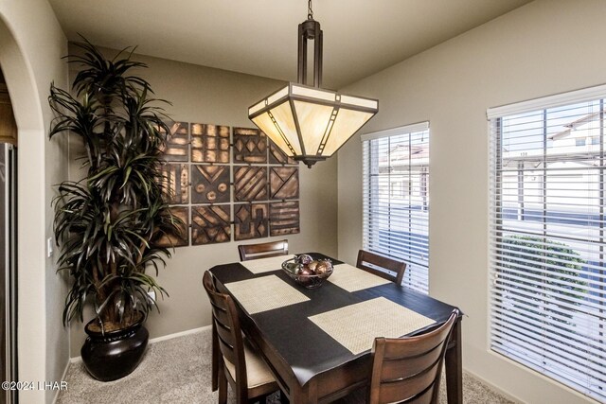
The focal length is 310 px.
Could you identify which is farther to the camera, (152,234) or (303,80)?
(152,234)

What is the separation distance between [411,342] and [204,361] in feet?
7.02

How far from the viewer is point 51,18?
2.13 metres

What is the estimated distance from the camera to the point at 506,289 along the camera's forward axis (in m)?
2.24

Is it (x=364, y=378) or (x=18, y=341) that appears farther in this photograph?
(x=18, y=341)

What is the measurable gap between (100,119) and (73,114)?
40 centimetres

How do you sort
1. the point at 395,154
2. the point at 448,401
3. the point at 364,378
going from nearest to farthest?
1. the point at 364,378
2. the point at 448,401
3. the point at 395,154

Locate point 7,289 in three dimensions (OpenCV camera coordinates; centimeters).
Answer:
(-167, 49, 172)

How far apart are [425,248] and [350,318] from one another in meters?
1.62

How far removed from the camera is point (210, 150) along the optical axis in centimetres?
318

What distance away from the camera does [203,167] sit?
3141 mm

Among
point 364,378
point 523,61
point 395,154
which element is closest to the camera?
point 364,378

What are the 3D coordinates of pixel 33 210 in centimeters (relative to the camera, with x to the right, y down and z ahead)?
(-164, 5, 186)

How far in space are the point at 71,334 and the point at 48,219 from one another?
125 centimetres

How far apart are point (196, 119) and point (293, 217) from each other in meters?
1.53

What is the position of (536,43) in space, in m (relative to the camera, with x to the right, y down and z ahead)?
(1.54, -1.05, 2.02)

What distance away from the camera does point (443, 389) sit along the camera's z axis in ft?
7.35

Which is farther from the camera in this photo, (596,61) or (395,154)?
(395,154)

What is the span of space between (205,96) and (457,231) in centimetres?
272

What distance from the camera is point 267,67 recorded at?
3195mm

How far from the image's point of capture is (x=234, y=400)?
6.89 ft

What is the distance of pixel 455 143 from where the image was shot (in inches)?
99.7

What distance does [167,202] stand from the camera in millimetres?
2953
